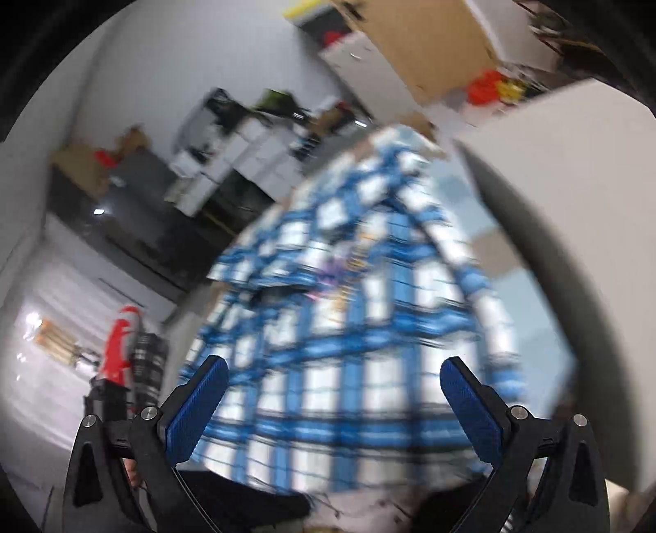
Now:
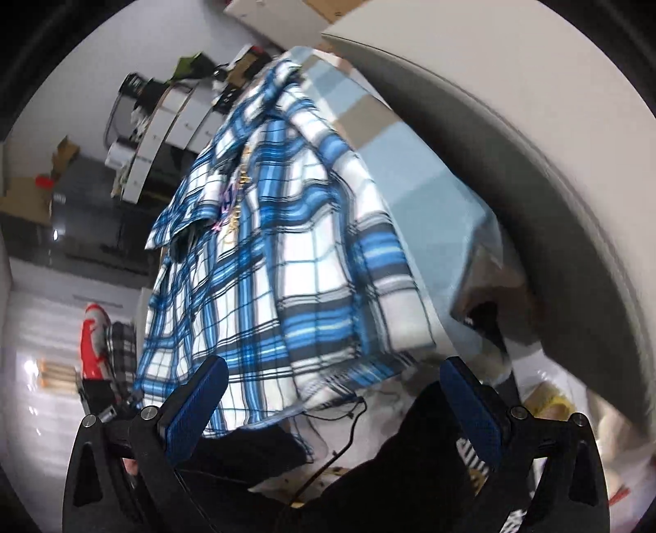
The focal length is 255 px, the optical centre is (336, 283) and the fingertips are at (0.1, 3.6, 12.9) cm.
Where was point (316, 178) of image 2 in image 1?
[450, 298]
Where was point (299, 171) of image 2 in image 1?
[429, 282]
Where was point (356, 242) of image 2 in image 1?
[488, 372]
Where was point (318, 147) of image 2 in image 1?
[457, 270]
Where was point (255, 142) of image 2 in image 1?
[381, 231]
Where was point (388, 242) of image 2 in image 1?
[517, 378]
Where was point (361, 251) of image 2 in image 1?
[492, 380]
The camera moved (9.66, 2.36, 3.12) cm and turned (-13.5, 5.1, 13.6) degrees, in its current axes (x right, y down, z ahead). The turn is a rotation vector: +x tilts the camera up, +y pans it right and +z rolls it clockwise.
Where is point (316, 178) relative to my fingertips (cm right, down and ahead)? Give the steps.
Same point in image 1: (450, 298)
Lens distortion: too large to triangulate
Estimated depth ≈ 17.9 cm
Right of the camera ≈ -1.5 cm
Down from the camera ≈ -7.9 cm
From the fingertips = (right, down, depth) - fingertips = (-1.5, -7.9, 17.9) - (0.1, 3.6, 12.9) = (-1.6, -11.5, 5.0) cm
Between the fingers? no
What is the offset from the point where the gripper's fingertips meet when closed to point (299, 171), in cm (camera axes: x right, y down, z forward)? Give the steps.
Same point in image 1: (429, 282)
Lens distortion: too large to triangulate
Estimated depth ≈ 19.5 cm
Right of the camera ≈ -3.0 cm
Down from the camera ≈ -9.3 cm
From the fingertips = (right, down, depth) - fingertips = (-3.0, -9.3, 19.5) - (0.1, 3.6, 12.9) = (-3.1, -12.9, 6.6) cm
Between the fingers? no
